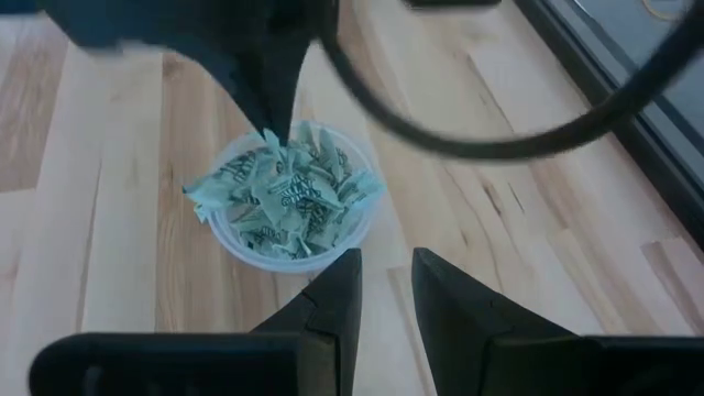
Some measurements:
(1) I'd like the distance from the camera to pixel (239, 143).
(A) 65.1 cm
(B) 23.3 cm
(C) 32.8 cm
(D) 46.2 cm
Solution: B
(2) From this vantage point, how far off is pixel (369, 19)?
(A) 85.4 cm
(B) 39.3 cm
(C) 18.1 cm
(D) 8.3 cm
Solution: B
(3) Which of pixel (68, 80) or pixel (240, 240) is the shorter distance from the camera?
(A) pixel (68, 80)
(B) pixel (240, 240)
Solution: B
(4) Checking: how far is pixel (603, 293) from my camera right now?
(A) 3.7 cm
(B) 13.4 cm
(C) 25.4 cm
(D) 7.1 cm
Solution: C
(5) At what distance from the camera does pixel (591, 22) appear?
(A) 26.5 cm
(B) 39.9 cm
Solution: B
